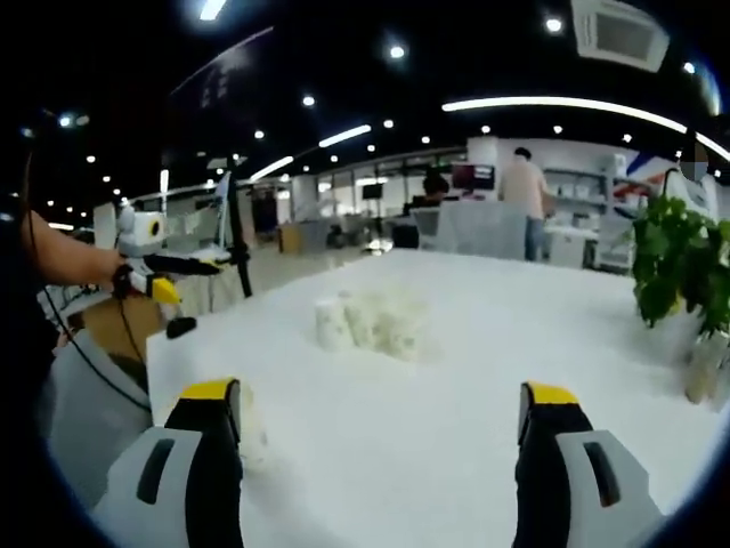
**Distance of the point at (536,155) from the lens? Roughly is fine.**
approximately 362 centimetres

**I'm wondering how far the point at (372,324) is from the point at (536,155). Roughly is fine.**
approximately 522 centimetres

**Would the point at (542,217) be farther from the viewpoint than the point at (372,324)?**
yes

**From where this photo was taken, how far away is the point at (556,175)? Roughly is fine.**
approximately 343 centimetres

